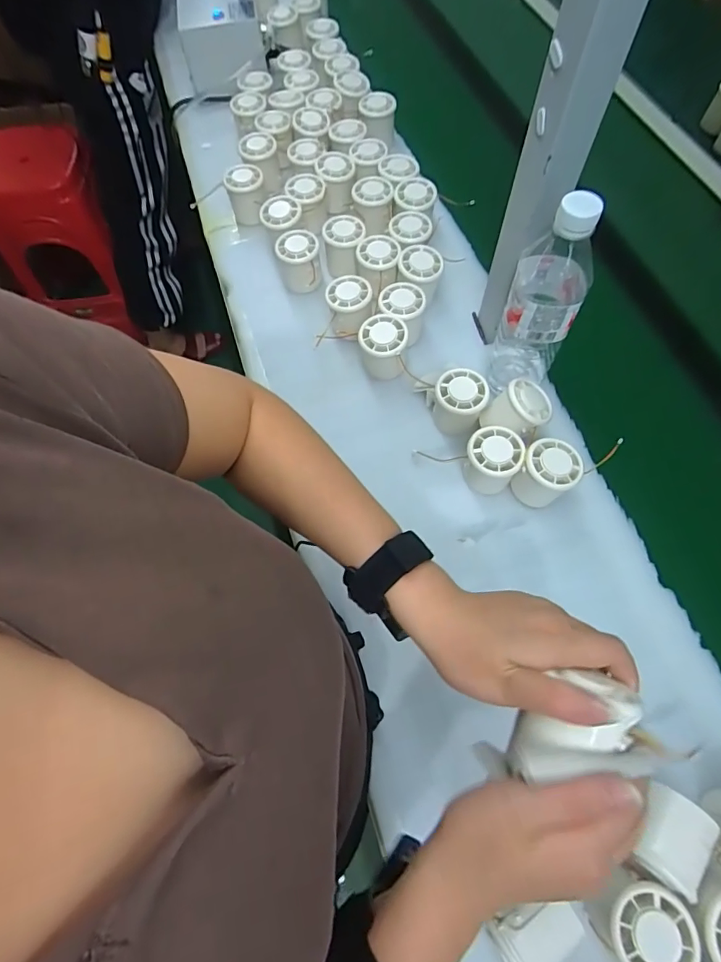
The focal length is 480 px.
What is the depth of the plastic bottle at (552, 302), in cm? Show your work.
Edge pixels: (585, 189), (498, 391)
Physical size ≈ 21.6 cm
Size in the image = sqrt((585 - 498)^2 + (391 - 189)^2) = 220 px
Depth = focal length * physical size / size in the image = 480 * 21.6 / 220 = 47.1 cm
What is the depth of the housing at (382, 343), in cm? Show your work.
Edge pixels: (381, 313), (381, 381)
Physical size ≈ 7.9 cm
Size in the image = 381 - 313 = 68 px
Depth = focal length * physical size / size in the image = 480 * 7.9 / 68 = 55.8 cm
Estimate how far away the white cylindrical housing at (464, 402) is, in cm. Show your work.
Edge pixels: (460, 368), (460, 435)
Physical size ≈ 7.5 cm
Size in the image = 435 - 368 = 67 px
Depth = focal length * physical size / size in the image = 480 * 7.5 / 67 = 53.7 cm
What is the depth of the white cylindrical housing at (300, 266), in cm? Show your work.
Edge pixels: (298, 229), (298, 294)
Physical size ≈ 8.6 cm
Size in the image = 294 - 229 = 65 px
Depth = focal length * physical size / size in the image = 480 * 8.6 / 65 = 63.5 cm
